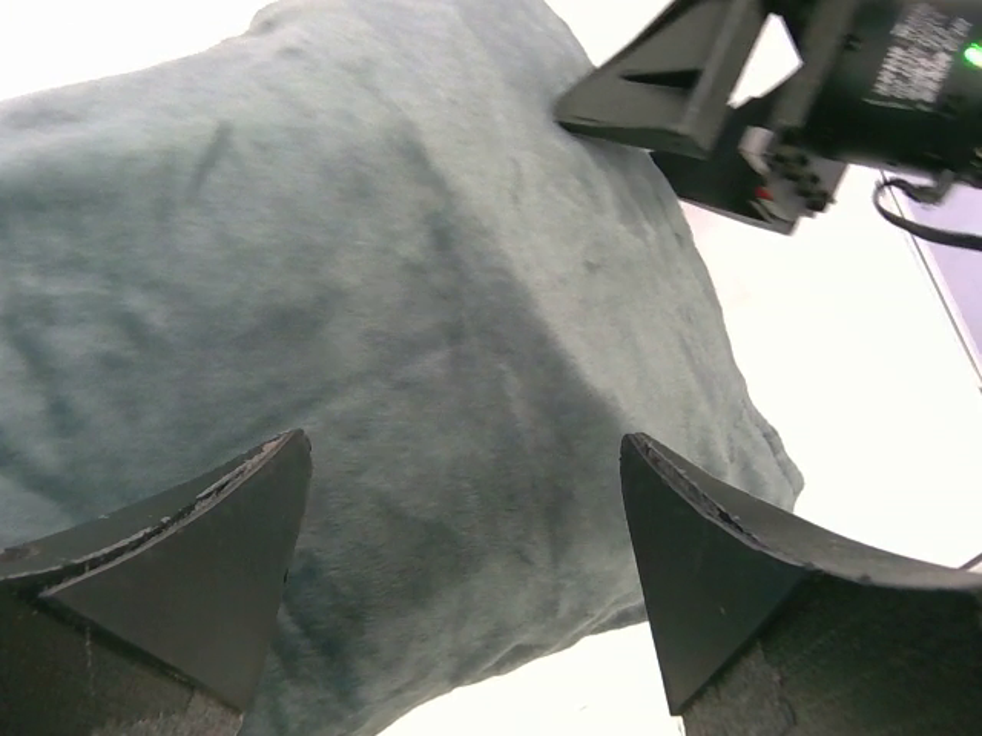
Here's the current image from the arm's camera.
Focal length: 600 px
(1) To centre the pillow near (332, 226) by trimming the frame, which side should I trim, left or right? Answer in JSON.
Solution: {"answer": "right"}
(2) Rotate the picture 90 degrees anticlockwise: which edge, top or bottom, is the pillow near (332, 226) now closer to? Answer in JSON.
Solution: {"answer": "bottom"}
